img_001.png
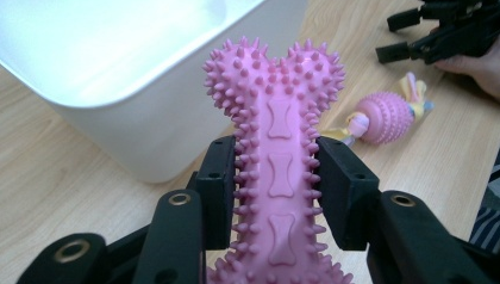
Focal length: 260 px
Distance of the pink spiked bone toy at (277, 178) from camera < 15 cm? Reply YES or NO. YES
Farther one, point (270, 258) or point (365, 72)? point (365, 72)
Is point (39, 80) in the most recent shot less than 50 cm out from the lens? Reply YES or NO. YES
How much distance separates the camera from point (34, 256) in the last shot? Point (34, 256) in the last shot sits about 22.4 cm away.
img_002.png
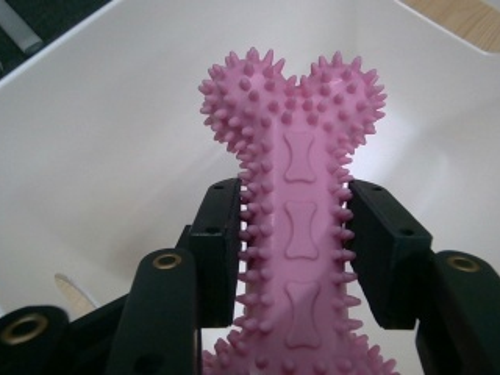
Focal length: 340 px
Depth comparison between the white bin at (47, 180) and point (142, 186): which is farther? It's point (142, 186).
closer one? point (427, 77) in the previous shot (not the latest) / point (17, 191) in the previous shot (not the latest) That would be point (17, 191) in the previous shot (not the latest).
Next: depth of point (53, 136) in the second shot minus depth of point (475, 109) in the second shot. My estimate is -7.0 cm.
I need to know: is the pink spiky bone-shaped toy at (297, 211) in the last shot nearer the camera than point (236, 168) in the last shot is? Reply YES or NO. YES
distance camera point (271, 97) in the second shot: 8.9 cm or so.
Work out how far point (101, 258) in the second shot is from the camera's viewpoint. Its depth is about 21.5 cm.
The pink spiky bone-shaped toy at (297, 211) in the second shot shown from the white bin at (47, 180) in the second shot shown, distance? Around 13.6 cm, point to point.
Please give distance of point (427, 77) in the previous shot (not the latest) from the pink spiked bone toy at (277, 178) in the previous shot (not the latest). ~37.8 cm
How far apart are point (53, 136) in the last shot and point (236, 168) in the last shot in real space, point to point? That's roughly 13.5 cm.
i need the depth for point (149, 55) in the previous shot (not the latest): I'd estimate 32.7 cm.
